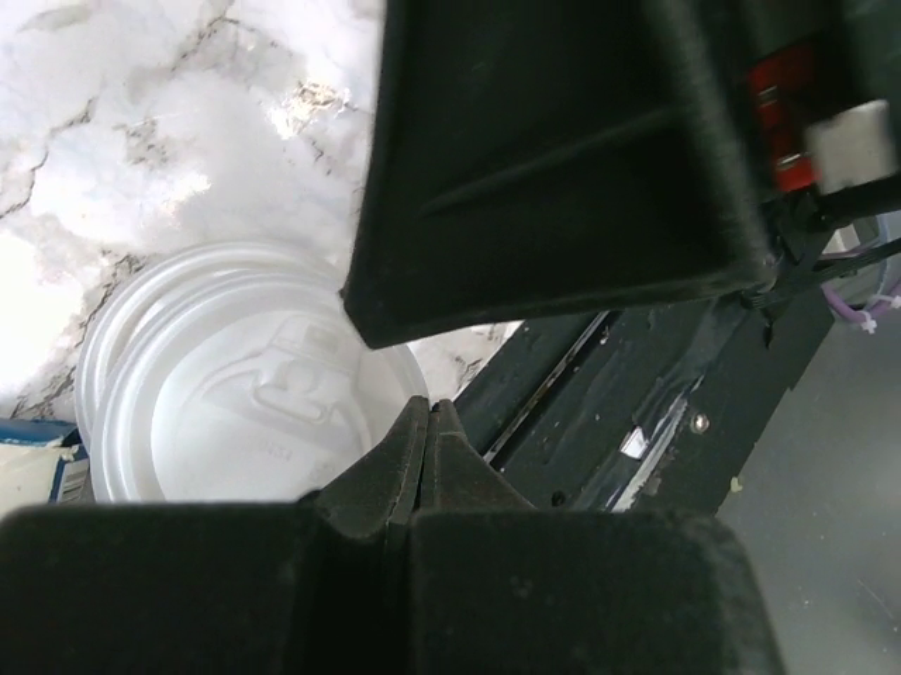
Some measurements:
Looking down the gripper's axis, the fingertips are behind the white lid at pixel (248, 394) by 2.2cm.
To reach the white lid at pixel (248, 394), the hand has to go left.
